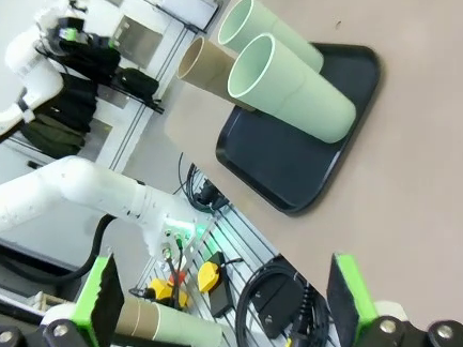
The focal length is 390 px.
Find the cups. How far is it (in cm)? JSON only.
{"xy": [293, 90], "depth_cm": 43.7}
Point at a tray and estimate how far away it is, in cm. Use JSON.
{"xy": [299, 166], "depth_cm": 55.6}
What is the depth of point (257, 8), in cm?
53.0
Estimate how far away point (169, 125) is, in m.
1.129
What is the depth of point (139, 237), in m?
3.343
